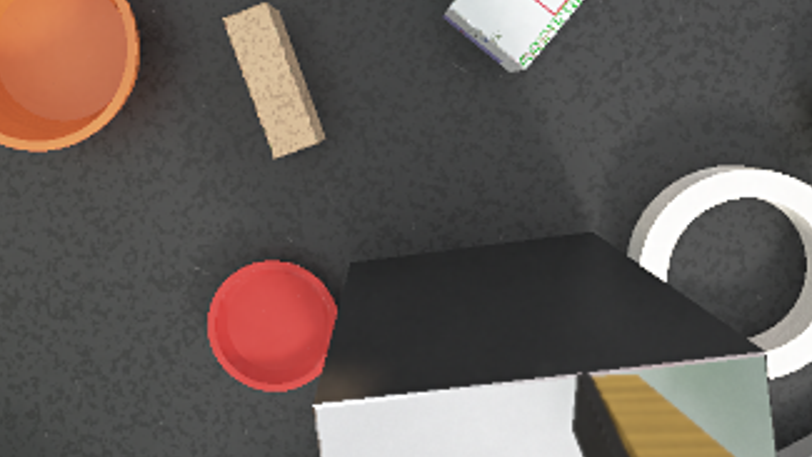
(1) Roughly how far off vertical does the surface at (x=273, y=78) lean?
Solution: 90°.
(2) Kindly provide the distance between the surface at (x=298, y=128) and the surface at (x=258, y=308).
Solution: 108 mm.
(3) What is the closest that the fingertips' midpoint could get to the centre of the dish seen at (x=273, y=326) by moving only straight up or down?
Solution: 90 mm.
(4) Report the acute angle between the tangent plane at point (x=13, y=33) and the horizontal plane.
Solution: 0°.
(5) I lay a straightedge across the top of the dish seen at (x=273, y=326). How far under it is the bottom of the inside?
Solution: 10 mm.
